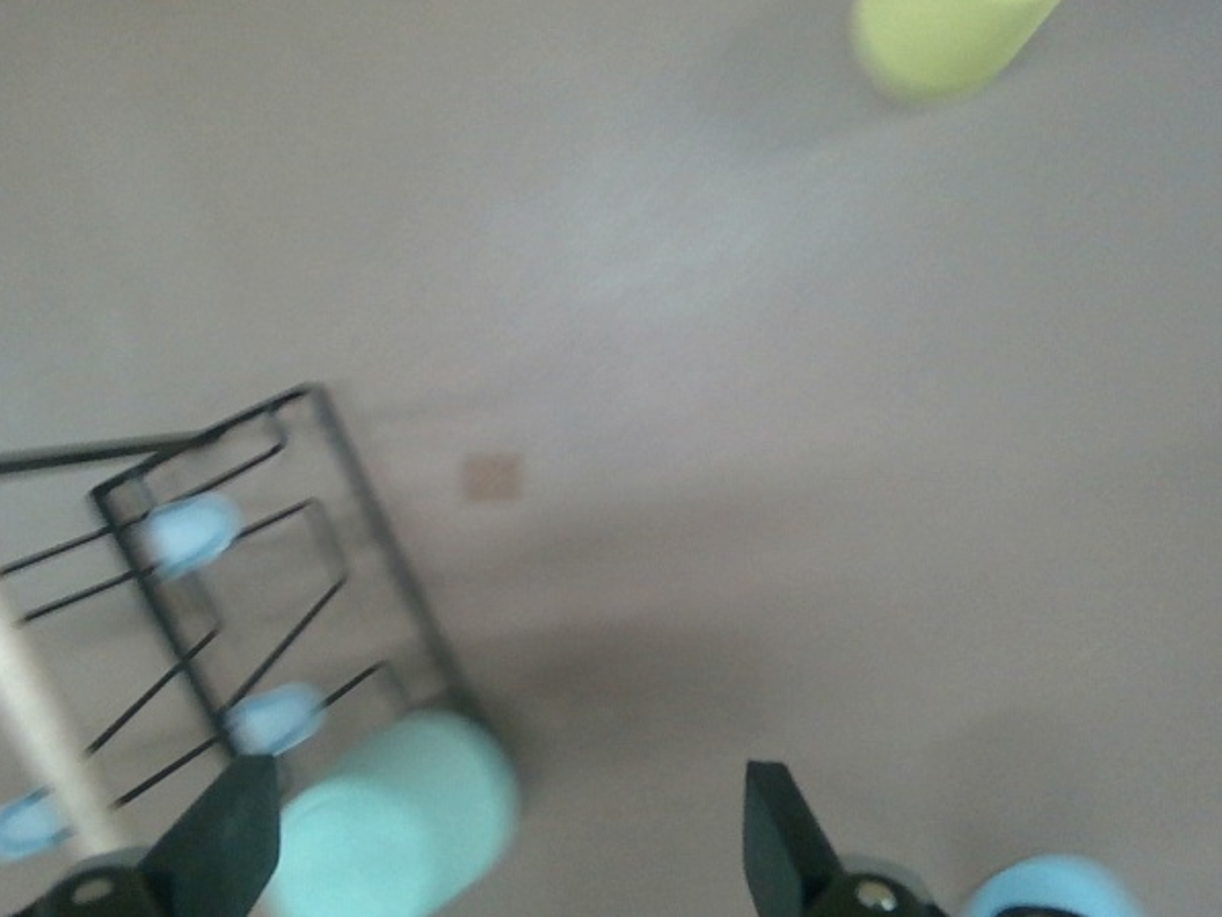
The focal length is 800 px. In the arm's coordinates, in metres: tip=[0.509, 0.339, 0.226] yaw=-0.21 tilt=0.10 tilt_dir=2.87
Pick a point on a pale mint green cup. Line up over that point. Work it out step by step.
Pale mint green cup: pixel (413, 815)
Spot straight below the gripper: (589, 557)
Gap right in the image ≈ -0.069 m
Gap up in the image ≈ -0.090 m
Image right, in the arm's axes = (cos(yaw), sin(yaw)) = (cos(-0.21), sin(-0.21)) = (0.978, -0.208)
Image up, in the arm's axes = (-sin(yaw), cos(yaw)) = (0.208, 0.978)
Move = gap right × image right + gap up × image up = -0.069 × (0.978, -0.208) + (-0.090) × (0.208, 0.978) = (-0.086, -0.074) m
Goal = tip + move = (0.509, 0.339) + (-0.086, -0.074) = (0.423, 0.265) m
Length of the move = √((-0.086)² + (-0.074)²) = 0.113 m
Lined up before the move (within 0.02 m)? 0.113 ≥ 0.02, so no
